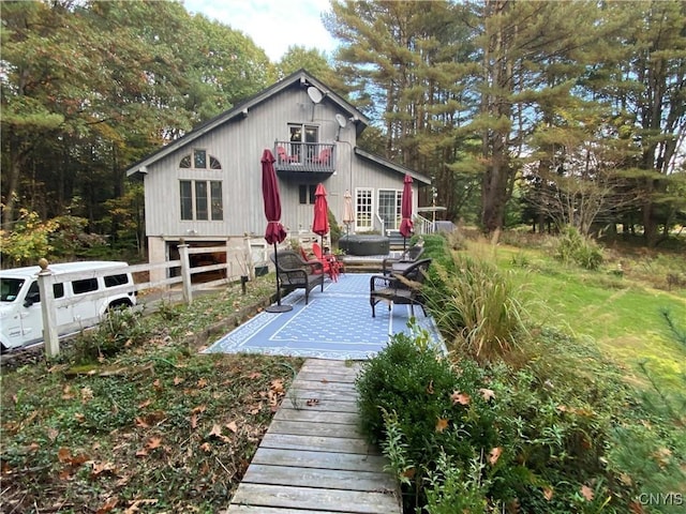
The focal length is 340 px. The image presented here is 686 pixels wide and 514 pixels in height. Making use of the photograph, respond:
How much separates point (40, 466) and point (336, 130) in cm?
1468

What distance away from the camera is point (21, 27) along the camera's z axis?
36.6 feet

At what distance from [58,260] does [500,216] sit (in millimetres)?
22123

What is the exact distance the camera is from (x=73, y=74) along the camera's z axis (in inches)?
465

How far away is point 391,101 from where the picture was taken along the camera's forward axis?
21.1 meters

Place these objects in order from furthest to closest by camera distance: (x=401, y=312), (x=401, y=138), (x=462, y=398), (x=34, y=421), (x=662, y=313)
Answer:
(x=401, y=138) > (x=401, y=312) > (x=34, y=421) > (x=462, y=398) > (x=662, y=313)

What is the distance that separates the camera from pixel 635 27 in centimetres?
1529

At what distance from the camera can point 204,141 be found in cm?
1405

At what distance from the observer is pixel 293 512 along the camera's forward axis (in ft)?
5.85

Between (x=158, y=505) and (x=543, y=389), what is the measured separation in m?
2.77

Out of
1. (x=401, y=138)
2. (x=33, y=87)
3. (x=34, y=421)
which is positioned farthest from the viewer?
(x=401, y=138)

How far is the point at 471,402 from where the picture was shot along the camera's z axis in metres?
2.15

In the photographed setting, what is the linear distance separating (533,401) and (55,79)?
54.8ft

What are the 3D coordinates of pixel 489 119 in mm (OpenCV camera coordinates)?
(6792, -6394, 15641)

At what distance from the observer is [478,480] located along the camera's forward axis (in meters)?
1.80

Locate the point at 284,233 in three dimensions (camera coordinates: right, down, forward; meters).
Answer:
(-0.99, -0.39, 5.70)

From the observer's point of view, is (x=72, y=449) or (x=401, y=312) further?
(x=401, y=312)

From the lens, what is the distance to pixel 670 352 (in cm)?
364

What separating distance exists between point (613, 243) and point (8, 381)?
23.9 metres

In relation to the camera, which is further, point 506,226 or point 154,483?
point 506,226

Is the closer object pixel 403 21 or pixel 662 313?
pixel 662 313

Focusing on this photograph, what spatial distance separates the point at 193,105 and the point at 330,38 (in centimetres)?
878

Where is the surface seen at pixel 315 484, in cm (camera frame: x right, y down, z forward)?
(-16, 133, 197)
